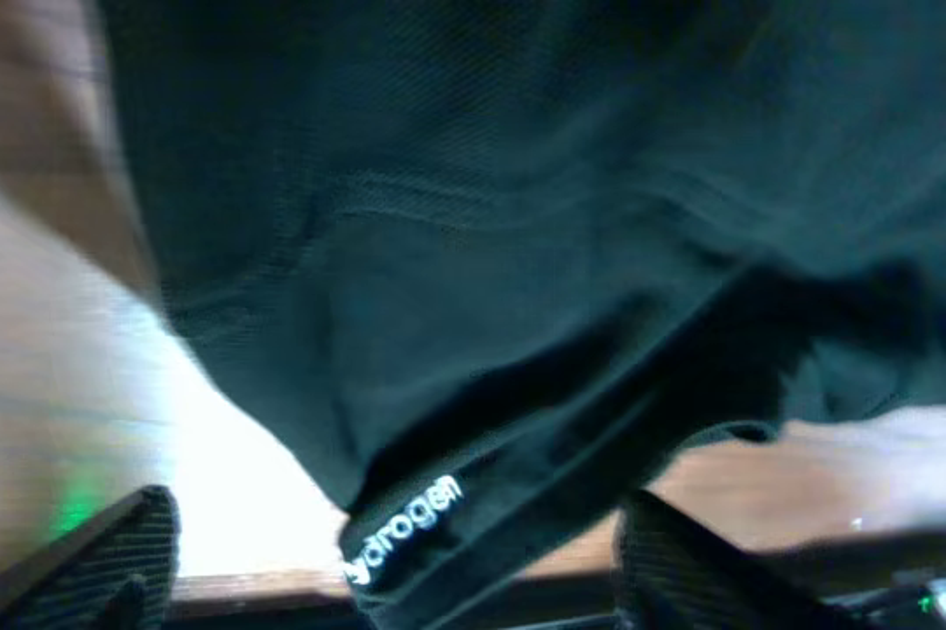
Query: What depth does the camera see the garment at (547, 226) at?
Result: Roughly 103 millimeters
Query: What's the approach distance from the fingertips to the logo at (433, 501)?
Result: Roughly 46 millimeters
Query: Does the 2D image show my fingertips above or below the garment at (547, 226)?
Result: Below
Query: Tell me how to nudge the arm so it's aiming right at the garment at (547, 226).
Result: Right by 29 millimeters, then up by 41 millimeters
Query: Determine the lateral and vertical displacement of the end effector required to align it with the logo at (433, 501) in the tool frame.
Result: Right by 12 millimeters, then down by 41 millimeters
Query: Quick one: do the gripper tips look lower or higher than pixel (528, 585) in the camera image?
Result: Higher
